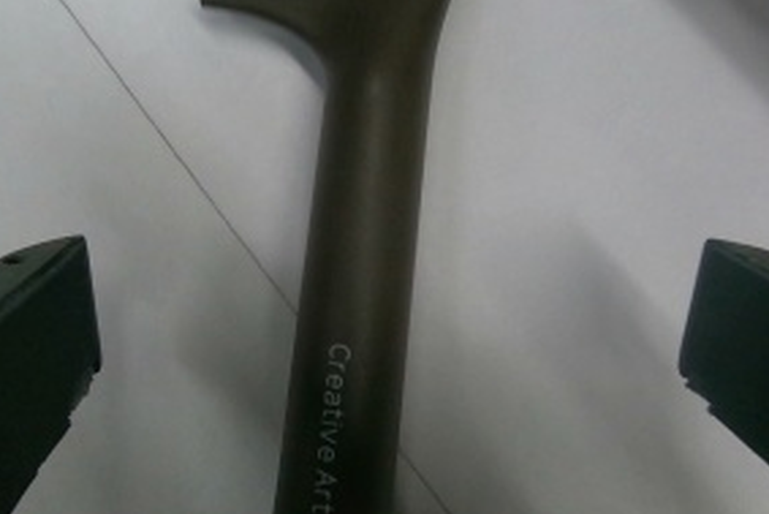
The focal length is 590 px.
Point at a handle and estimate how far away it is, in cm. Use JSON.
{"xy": [343, 403], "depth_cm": 9.1}
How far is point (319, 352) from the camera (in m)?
0.09
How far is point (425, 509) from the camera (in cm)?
10.7
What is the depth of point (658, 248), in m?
0.11
